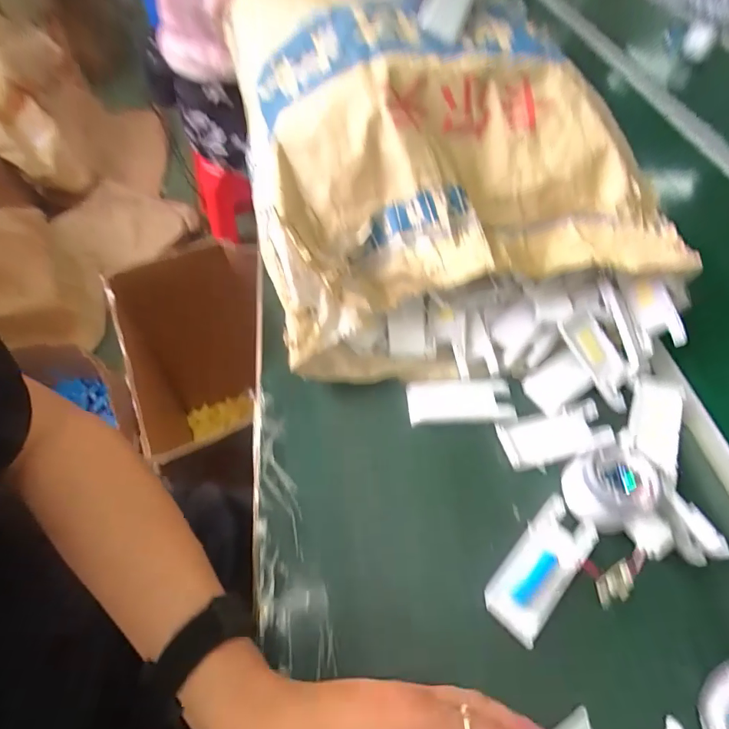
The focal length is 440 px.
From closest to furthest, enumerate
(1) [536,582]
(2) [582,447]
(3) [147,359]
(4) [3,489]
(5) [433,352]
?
(4) [3,489], (1) [536,582], (2) [582,447], (5) [433,352], (3) [147,359]

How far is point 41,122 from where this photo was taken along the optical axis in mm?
1845

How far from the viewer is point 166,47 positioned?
1136 mm

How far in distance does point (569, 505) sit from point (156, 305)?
108.5cm

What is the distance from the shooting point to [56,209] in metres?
1.873

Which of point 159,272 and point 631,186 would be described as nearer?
point 631,186

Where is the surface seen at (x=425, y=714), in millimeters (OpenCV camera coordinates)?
(30, 173, 214)

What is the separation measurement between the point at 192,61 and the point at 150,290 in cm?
56.9

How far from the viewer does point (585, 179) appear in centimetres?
40.4

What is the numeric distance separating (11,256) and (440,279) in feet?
5.259

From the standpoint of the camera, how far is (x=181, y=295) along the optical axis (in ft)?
3.590

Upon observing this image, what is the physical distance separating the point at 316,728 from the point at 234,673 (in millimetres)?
48

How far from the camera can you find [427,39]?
0.472 m

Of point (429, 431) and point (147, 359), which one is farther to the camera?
point (147, 359)

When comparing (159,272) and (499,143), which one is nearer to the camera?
(499,143)

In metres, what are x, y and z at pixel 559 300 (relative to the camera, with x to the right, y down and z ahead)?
(0.202, -0.066, 0.451)

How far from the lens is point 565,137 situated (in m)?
0.403

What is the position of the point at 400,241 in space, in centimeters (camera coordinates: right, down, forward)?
(3.4, -11.6, 41.1)

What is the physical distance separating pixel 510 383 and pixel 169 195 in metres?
2.270

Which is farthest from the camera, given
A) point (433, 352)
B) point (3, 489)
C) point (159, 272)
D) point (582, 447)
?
point (159, 272)

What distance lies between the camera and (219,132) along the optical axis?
3.721ft

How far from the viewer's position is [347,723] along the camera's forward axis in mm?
207

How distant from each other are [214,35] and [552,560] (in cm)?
112.0
